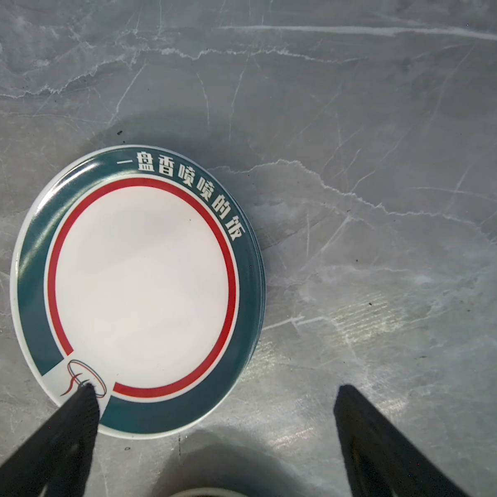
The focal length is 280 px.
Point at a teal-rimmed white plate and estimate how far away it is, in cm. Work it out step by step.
Location: (137, 292)
Edges: (25, 219), (248, 361)
Size in pixels = √((248 - 25)² + (361 - 219)²) = 264 px
Actual size ≈ 18.4 cm
Distance from the camera = focal length × actual size / size in pixels = 280 × 18.4 / 264 = 19.5 cm
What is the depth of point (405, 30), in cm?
18.6
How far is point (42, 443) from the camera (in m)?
0.067
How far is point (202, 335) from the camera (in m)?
0.192
